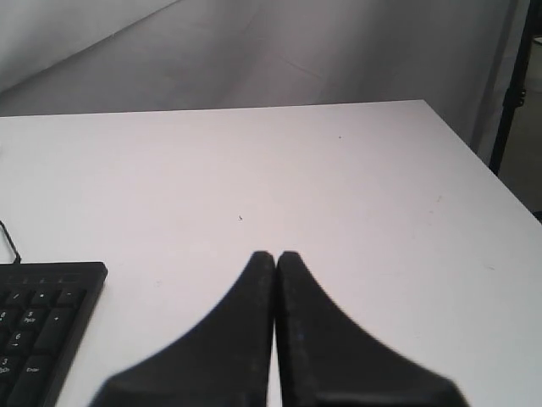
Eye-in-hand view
The picture puts the point at (511,348) at a depth of 0.307 m.
The z-distance from the camera to the point at (122,352) is 0.309 m.
In this photo, of the point at (133,231) and the point at (503,71), the more distant one is the point at (503,71).
Looking through the camera, the point at (40,357) is about 0.282 m away.
A string stretched from the point at (122,352) to the point at (425,75) would measure 0.833 m.
The distance from the camera to the point at (425,75) exceeds that to the point at (434,264) by 0.533 m.
A straight line from the point at (511,348) to the point at (133,231) would be 0.343 m long.
Measured in 3D, the distance from the point at (434,264) to the point at (503,71) is 0.724 m.
